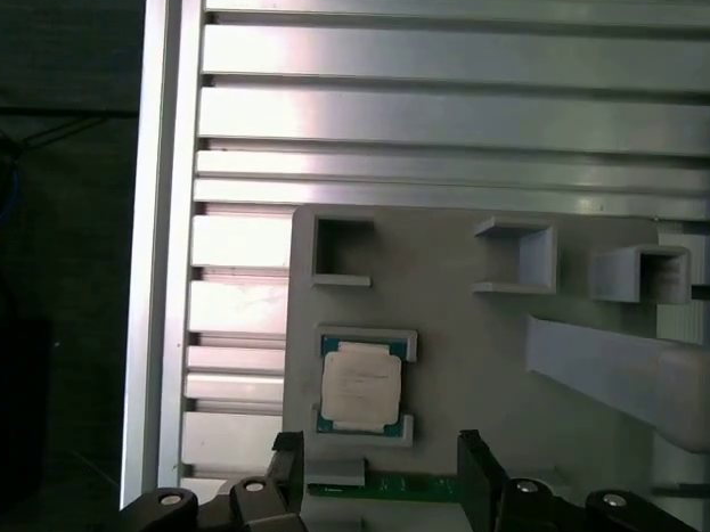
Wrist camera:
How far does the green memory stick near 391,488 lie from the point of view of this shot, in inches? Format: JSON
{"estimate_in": 9.6}

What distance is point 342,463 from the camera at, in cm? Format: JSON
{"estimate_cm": 25.5}

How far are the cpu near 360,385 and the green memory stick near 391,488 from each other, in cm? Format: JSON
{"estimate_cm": 5.8}

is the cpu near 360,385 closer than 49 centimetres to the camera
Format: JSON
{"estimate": true}

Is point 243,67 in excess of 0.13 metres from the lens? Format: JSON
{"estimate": true}

